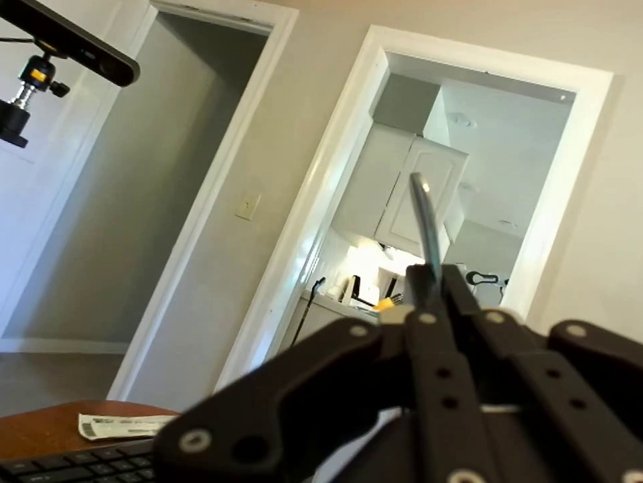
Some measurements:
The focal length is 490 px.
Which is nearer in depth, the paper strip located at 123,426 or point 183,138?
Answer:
It looks like the paper strip located at 123,426 is nearer.
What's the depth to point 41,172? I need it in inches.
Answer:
It's 94.9 in away.
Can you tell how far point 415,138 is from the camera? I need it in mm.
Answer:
It's about 2932 mm away.
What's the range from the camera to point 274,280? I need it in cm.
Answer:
About 201.2 cm from the camera.
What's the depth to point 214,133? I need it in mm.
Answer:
The depth is 3364 mm.
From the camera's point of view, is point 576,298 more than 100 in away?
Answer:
Nope
